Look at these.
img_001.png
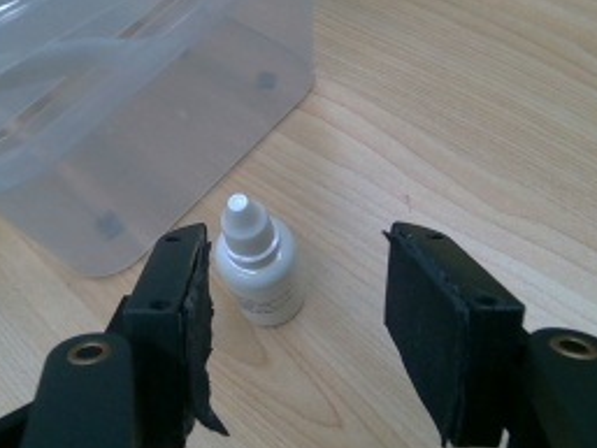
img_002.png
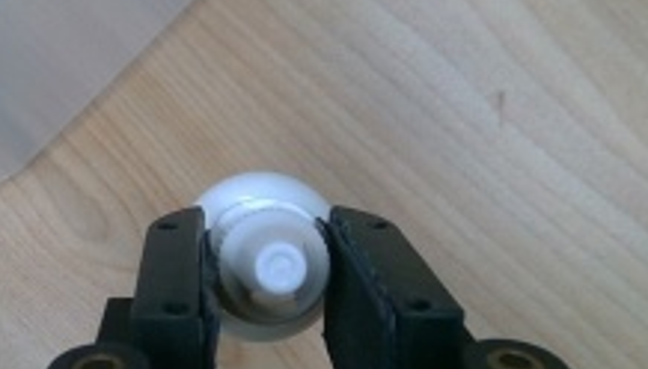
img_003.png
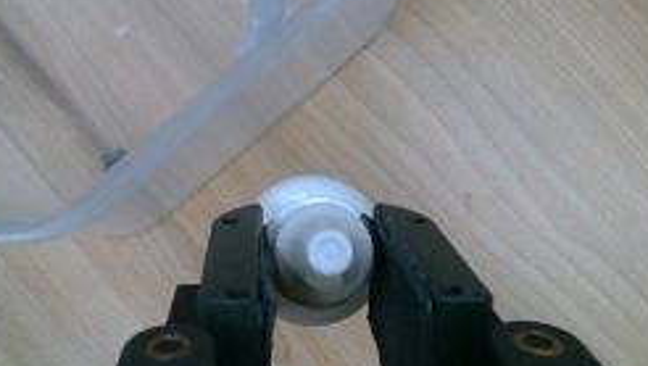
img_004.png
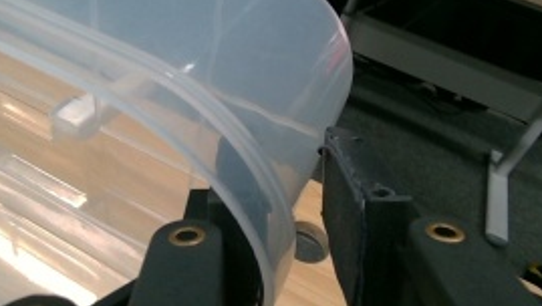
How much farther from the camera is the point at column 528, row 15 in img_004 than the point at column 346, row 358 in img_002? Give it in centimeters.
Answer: 85.2cm
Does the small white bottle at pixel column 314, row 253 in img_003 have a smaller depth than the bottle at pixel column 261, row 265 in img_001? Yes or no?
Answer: Yes
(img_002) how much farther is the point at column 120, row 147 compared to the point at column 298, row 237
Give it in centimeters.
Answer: 7.3cm
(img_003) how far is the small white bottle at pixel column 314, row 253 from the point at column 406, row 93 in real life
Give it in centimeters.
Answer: 17.1cm
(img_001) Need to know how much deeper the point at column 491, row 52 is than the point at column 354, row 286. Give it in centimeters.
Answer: 5.7cm
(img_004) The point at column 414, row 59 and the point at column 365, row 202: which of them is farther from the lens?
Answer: The point at column 414, row 59
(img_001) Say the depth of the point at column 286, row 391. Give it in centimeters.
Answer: 20.9cm
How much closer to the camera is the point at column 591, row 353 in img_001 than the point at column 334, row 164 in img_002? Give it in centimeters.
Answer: 11.2cm
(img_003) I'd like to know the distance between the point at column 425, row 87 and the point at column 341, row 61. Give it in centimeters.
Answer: 3.9cm
